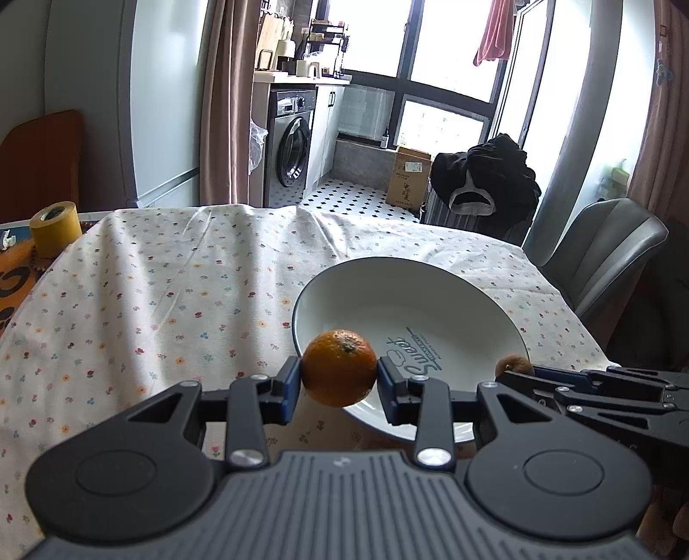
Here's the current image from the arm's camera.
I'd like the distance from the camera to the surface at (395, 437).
Estimated at 17.3 cm.
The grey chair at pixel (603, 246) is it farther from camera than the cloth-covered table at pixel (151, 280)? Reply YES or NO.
YES.
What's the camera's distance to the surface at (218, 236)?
Around 39.1 cm.
